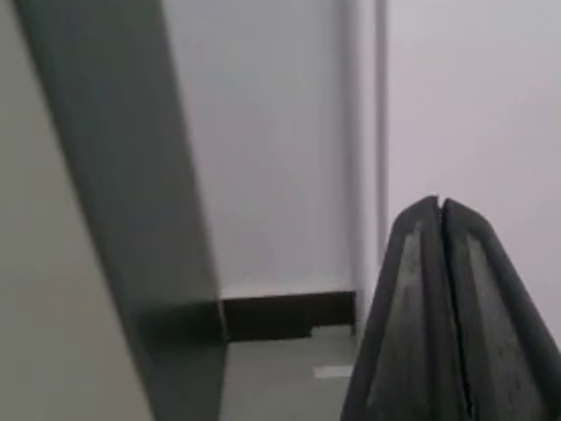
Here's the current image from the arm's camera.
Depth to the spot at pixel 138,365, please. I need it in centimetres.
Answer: 56.4 cm
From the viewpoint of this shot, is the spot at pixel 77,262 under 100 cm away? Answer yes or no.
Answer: yes
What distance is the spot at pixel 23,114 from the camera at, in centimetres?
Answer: 44.0 cm
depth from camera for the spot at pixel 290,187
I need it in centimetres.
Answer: 81.3 cm
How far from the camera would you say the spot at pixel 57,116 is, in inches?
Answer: 17.4 in
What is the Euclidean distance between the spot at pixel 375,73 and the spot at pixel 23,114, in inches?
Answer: 8.6 in
